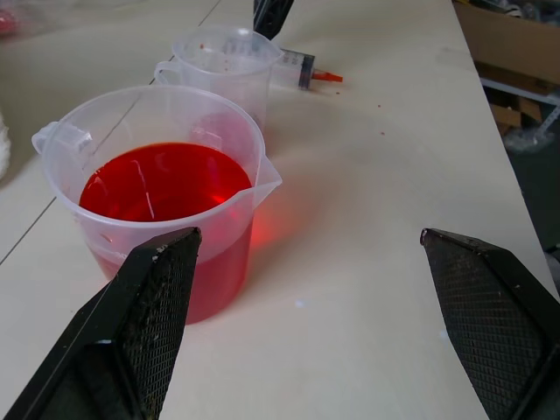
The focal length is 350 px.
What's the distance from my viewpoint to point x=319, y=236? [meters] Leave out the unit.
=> 0.262
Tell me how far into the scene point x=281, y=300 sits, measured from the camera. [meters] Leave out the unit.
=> 0.226
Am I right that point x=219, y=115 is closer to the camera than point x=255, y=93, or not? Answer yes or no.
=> yes
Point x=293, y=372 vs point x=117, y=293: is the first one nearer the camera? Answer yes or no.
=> no
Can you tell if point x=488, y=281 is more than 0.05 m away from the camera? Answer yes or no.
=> yes
